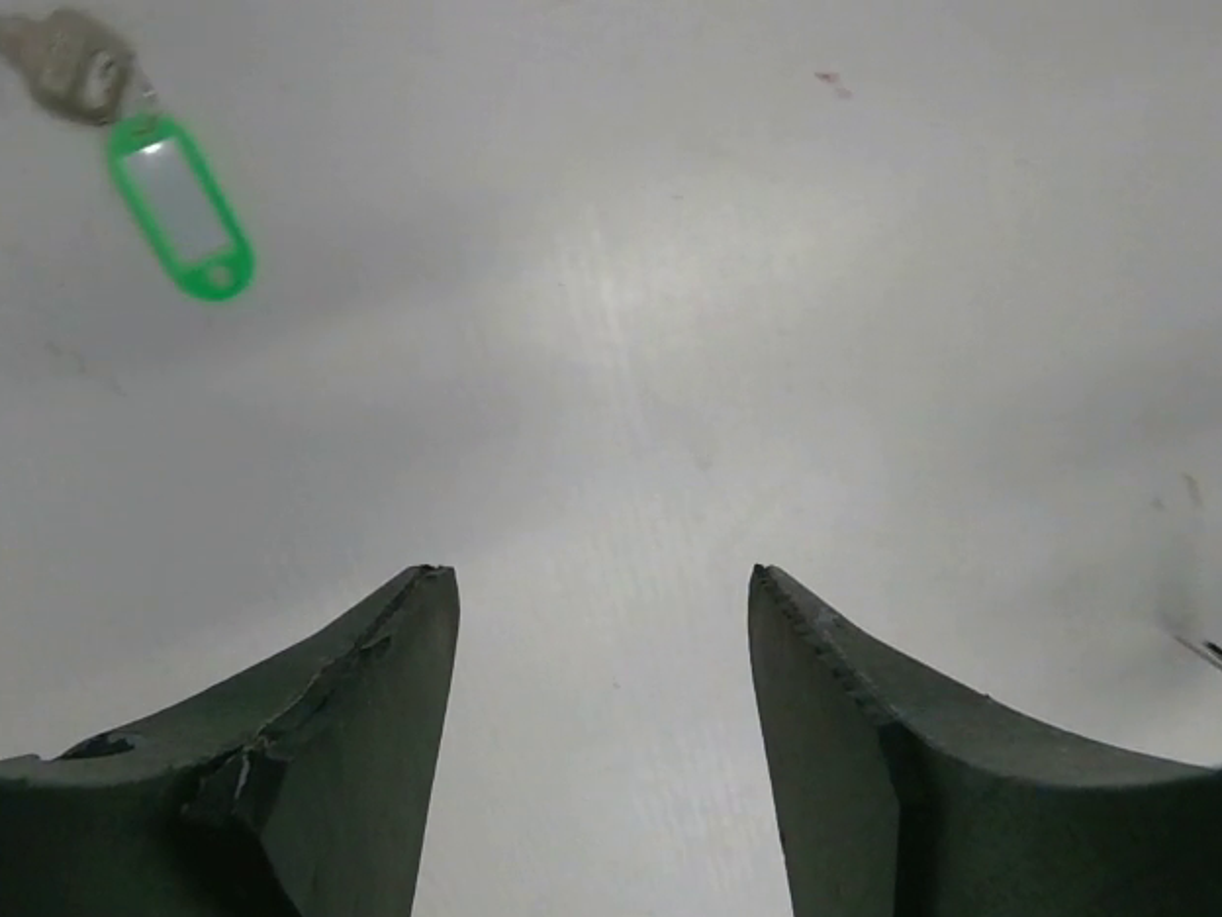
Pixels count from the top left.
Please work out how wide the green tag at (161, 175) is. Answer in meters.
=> The green tag at (161, 175) measures 0.023 meters across.
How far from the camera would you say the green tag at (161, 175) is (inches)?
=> Along the camera's viewing axis, the green tag at (161, 175) is 8.6 inches out.
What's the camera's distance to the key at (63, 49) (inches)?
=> Relative to the camera, the key at (63, 49) sits at a depth of 8.2 inches.
